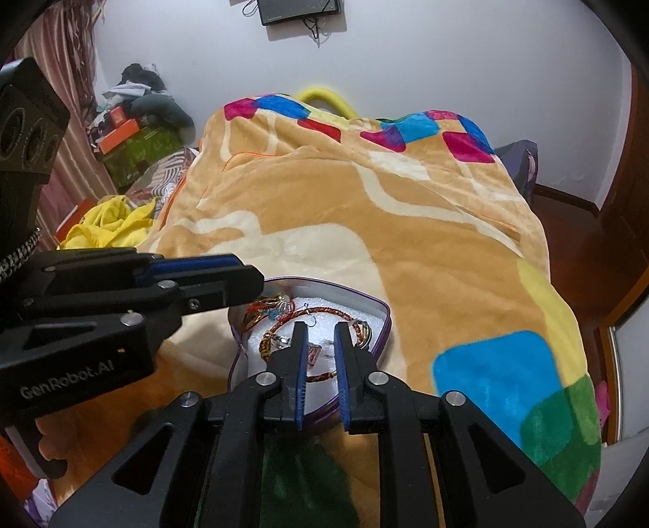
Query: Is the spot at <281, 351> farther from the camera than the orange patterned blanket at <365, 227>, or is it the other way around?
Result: orange patterned blanket at <365, 227>
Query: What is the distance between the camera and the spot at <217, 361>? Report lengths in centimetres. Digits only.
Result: 15.7
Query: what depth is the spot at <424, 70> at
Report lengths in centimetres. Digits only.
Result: 86.1
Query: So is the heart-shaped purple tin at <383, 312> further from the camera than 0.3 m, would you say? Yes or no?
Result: no
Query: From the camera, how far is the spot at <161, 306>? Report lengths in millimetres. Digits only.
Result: 72
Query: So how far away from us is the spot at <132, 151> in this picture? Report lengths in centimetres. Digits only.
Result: 109.2
